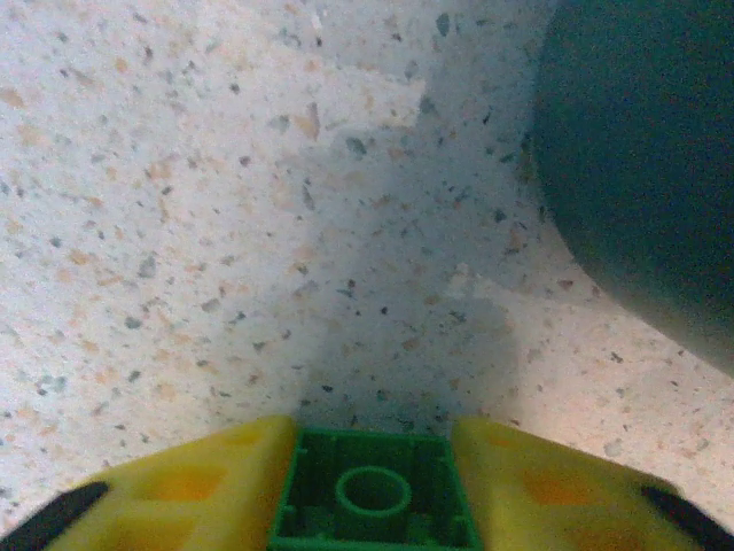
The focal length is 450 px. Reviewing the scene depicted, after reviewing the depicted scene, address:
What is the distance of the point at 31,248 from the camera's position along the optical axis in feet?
0.279

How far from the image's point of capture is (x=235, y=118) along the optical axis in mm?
81

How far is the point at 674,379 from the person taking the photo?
0.301 ft

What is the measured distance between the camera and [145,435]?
9.3cm

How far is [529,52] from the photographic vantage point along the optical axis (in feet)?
0.260

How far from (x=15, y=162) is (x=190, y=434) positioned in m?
0.062

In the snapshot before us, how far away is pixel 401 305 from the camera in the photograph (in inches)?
3.47

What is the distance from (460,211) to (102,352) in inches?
3.01

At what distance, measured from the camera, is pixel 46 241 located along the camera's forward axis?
85mm

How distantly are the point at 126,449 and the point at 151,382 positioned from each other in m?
0.017

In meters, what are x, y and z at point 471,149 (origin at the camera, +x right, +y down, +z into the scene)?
(0.019, -0.023, 0.082)

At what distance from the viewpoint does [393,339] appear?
89 mm

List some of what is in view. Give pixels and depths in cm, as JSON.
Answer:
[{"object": "green brick", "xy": [373, 496], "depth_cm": 8.2}]

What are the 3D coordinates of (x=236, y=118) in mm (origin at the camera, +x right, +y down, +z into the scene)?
(-24, -28, 81)

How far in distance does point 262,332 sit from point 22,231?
4.9 cm
